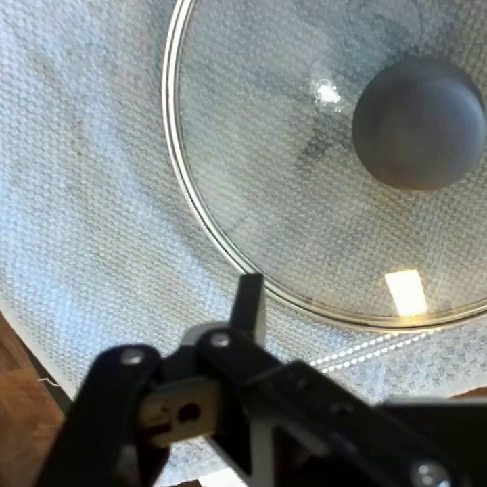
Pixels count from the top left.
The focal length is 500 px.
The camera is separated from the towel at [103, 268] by 31.4 cm.
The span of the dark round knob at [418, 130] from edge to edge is 5.7 cm.
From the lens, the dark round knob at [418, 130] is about 21.0 cm away.
